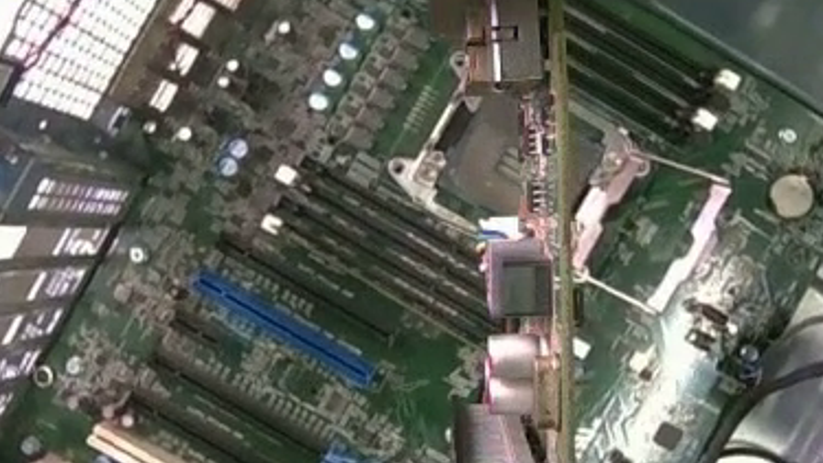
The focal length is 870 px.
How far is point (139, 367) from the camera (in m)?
0.39
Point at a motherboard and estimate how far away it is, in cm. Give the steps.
Position in the image: (268, 352)
Edges: (126, 121), (701, 441)
Span in pixels = √((701 - 126)² + (441 - 121)²) = 658 px
Actual span ≈ 29.5 cm
Distance from the camera = focal length × actual span / span in pixels = 870 × 29.5 / 658 = 39.0 cm
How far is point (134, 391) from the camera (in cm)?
39.0
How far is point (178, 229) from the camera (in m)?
0.39
